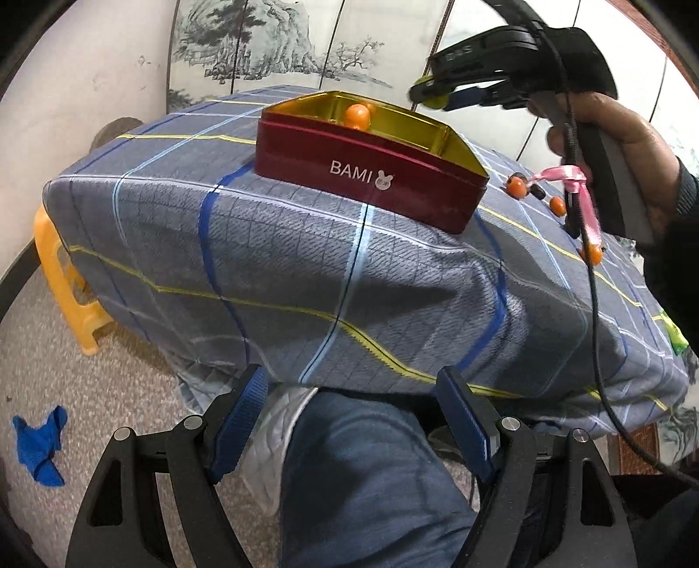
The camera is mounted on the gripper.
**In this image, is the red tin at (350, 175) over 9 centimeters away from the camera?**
Yes.

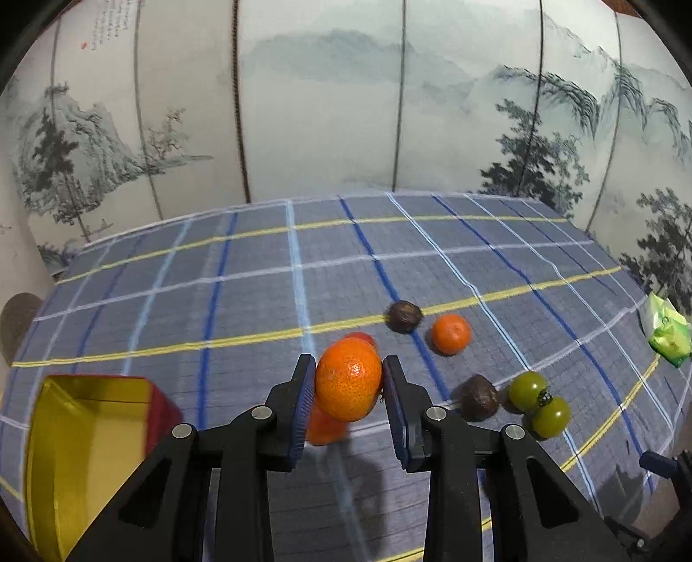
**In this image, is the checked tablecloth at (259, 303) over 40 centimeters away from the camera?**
No.

